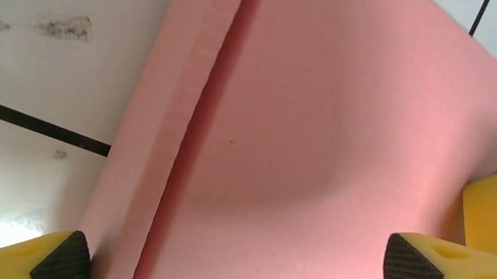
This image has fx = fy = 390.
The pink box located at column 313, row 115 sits 11 centimetres from the camera.
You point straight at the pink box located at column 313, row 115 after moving 2 centimetres right and 2 centimetres up.
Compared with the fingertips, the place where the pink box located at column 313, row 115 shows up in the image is higher.
